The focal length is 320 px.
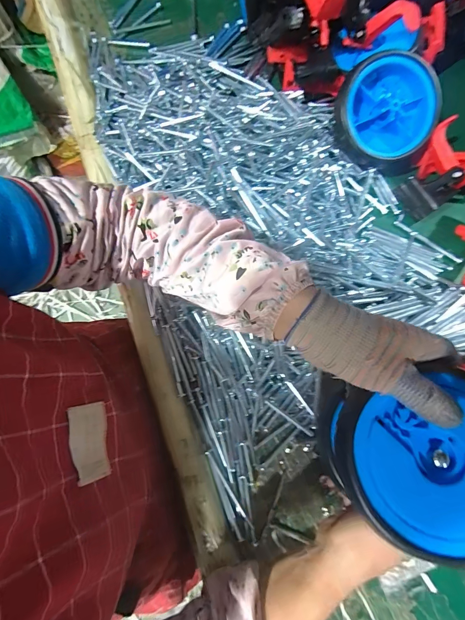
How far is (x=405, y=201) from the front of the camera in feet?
1.435

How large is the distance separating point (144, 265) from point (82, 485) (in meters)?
0.192

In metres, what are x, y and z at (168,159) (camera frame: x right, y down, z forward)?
(-0.088, -0.206, 0.436)

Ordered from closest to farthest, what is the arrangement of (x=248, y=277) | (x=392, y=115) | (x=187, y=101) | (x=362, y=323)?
1. (x=362, y=323)
2. (x=248, y=277)
3. (x=392, y=115)
4. (x=187, y=101)

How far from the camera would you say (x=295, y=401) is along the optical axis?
39.3 centimetres

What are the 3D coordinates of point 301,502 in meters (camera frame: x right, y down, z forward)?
(0.081, 0.225, 0.371)

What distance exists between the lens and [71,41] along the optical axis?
0.548 m

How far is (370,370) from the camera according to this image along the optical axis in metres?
0.216

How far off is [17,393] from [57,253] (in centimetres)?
11.0

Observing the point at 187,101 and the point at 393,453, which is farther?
the point at 187,101

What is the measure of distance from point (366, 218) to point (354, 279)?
98 millimetres

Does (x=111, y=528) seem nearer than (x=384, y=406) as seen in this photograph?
No

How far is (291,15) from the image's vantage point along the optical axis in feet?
1.354

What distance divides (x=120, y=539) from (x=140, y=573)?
0.111 meters

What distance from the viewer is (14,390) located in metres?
0.227

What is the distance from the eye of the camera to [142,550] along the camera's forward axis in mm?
337

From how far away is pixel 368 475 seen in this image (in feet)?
0.753

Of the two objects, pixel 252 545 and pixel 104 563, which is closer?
pixel 104 563

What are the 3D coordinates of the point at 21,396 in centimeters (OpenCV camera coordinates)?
(-15.3, 6.3, 23.2)

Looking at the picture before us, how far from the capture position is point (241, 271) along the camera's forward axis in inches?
9.91

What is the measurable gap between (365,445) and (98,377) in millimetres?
245

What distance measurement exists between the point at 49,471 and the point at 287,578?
229 millimetres

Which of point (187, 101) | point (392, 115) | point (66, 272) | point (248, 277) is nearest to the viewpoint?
point (248, 277)
